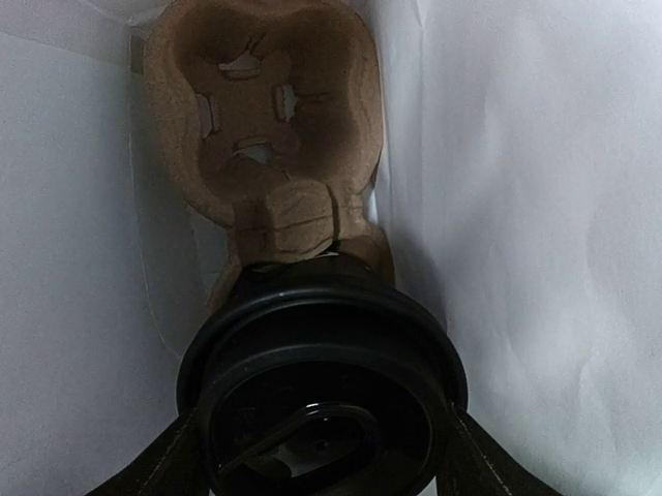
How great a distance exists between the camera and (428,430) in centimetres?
7.8

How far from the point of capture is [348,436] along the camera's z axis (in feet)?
0.264

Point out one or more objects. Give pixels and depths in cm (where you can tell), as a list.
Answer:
- takeout coffee (322,412): 7.6 cm
- brown pulp cup carrier (265,114)
- round black lid (310,310): 8.6 cm

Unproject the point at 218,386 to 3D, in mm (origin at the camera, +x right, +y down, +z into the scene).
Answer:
(-24, 32, 75)

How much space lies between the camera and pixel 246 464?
0.263ft

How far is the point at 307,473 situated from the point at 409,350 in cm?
4.4

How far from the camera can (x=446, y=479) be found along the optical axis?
3.03 inches

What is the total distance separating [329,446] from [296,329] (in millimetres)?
33

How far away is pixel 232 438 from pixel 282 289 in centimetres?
4.1

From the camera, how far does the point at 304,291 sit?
8.7 cm

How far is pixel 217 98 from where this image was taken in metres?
0.146

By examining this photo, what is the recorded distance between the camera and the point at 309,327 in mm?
80

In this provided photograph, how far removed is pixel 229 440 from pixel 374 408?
3.7 cm

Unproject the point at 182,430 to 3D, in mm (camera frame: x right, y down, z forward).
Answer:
(-34, 45, 75)

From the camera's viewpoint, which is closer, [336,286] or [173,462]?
[173,462]

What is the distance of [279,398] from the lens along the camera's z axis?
78mm
